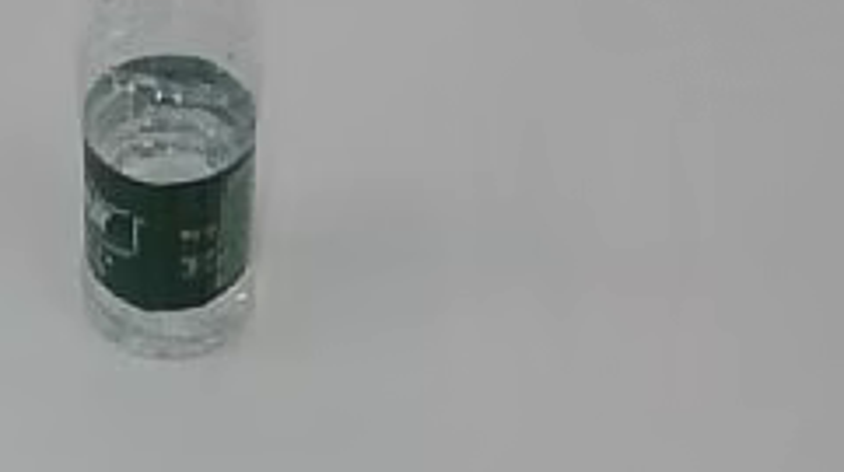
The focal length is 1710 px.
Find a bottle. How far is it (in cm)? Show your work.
Location: (173, 29)
Edge pixels: (78, 82), (257, 82)
Apparent span = 257 - 78 = 179 px
Actual span ≈ 5.4 cm
Depth = focal length × actual span / apparent span = 1710 × 5.4 / 179 = 51.6 cm
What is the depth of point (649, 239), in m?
0.628
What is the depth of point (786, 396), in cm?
57.6
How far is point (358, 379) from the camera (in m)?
0.578
